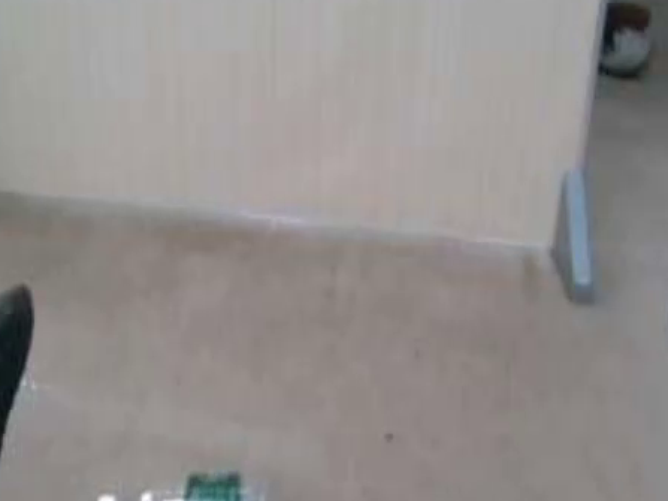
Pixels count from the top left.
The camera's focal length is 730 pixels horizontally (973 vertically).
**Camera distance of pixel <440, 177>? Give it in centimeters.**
125.4

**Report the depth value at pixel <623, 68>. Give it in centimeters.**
218.5

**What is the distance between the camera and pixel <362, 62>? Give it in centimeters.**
119.9

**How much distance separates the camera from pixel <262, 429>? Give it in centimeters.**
87.9

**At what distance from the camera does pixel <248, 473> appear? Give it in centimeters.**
82.1

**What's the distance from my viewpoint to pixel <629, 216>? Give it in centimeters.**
142.4

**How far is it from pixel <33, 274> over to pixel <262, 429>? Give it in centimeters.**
48.3

